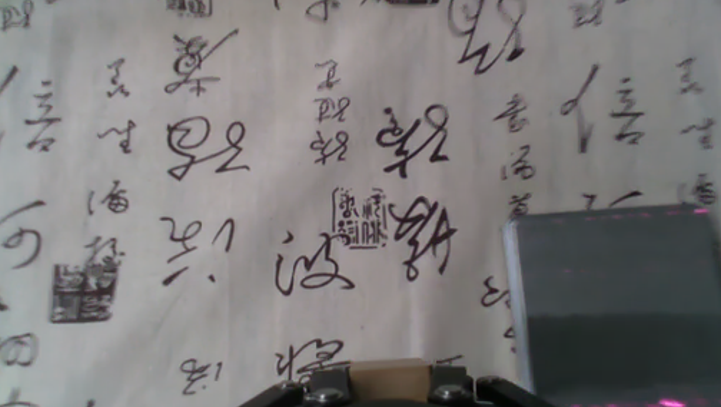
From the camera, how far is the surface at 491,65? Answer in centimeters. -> 34.5
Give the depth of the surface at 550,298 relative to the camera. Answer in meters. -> 0.313
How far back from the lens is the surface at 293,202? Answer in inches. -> 13.0
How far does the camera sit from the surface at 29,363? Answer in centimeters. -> 31.8
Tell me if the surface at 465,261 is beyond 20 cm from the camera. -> Yes.
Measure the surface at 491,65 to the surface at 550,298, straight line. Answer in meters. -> 0.127
